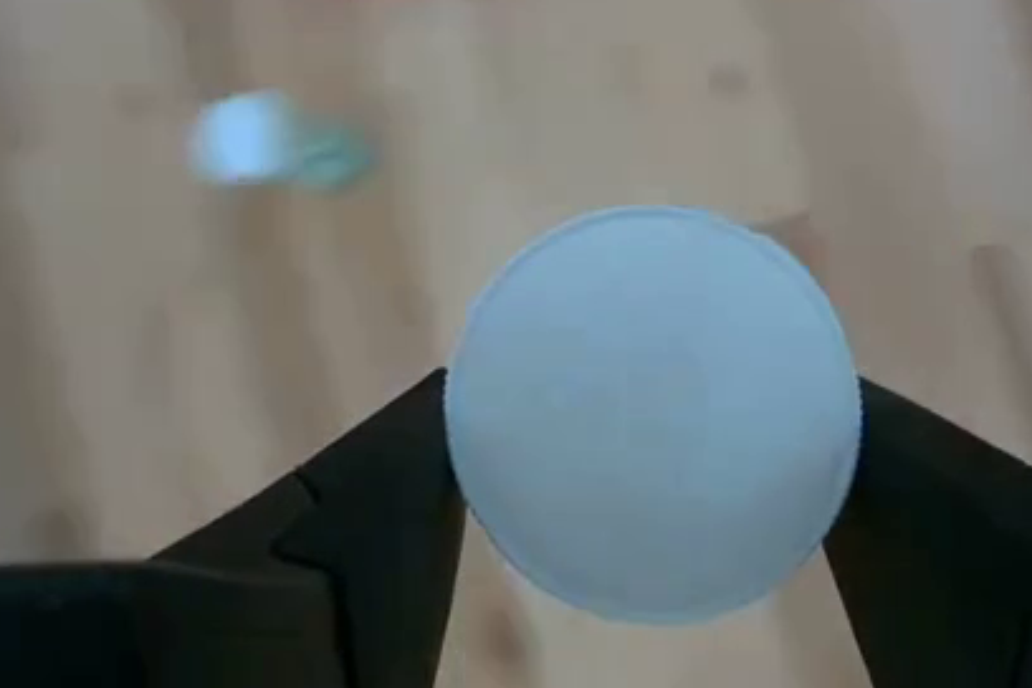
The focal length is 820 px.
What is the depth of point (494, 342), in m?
0.087
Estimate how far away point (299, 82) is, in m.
0.311
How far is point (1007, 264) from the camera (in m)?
0.252
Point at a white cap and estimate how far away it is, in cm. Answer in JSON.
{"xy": [656, 385], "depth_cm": 8.5}
